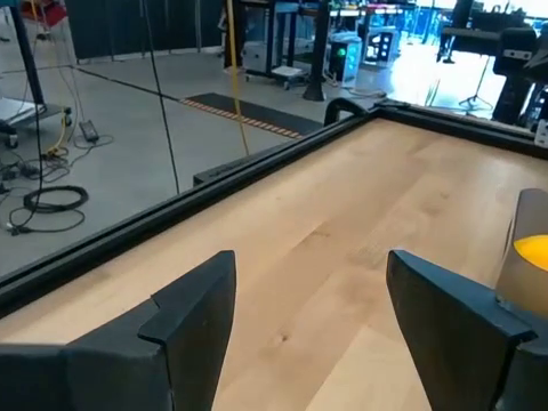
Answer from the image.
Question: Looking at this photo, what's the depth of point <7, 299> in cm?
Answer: 26.6 cm.

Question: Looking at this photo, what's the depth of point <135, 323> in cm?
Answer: 6.3 cm.

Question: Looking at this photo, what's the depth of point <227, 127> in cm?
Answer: 313.7 cm.

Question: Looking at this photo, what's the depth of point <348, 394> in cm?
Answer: 22.9 cm.

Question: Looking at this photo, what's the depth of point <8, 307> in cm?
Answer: 26.6 cm.

